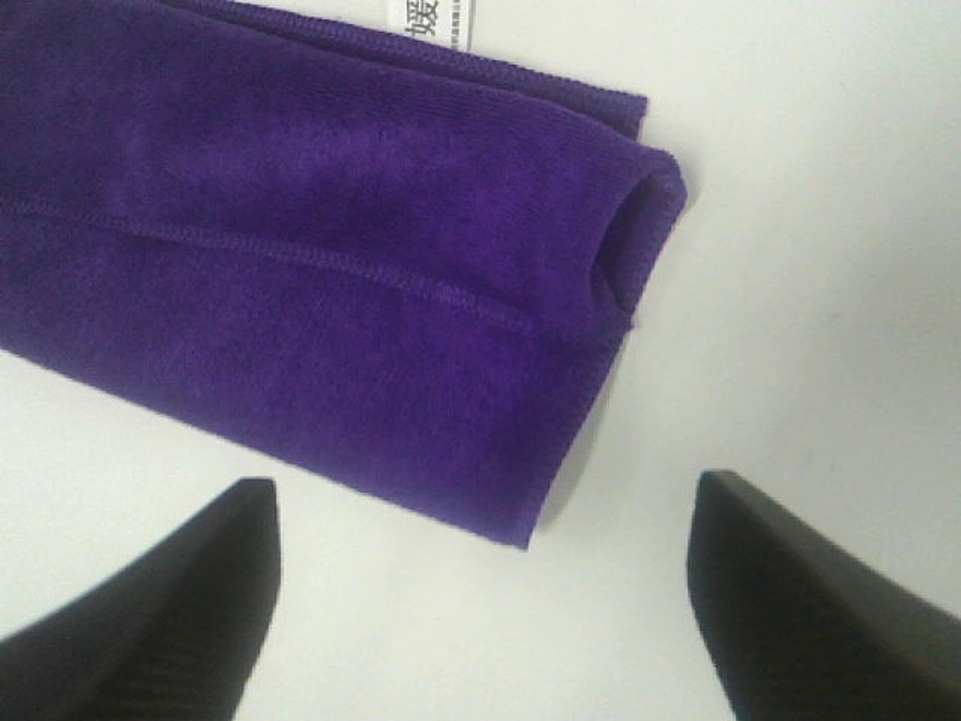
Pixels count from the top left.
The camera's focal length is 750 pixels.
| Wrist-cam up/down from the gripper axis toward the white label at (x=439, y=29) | up |
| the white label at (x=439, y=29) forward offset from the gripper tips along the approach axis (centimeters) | 14.1 |
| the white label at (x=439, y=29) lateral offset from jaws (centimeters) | 1.0 to the left |
